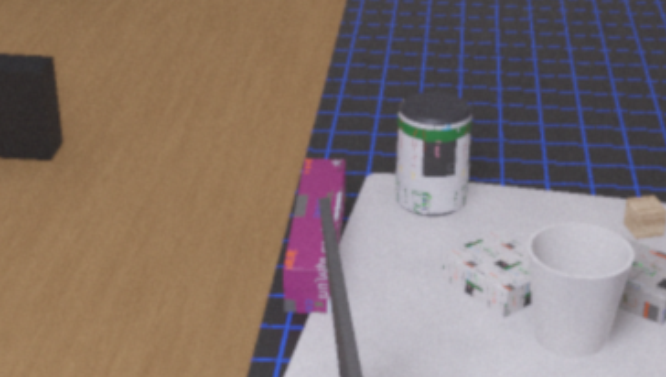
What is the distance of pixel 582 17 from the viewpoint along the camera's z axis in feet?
5.816

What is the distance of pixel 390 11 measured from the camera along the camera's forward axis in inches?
70.09

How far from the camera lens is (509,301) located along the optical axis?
110.7cm

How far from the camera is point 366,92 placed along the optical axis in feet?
5.050

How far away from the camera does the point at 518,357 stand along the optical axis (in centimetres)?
106.3

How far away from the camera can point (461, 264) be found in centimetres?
114.1

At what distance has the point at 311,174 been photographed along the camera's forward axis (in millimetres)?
1252
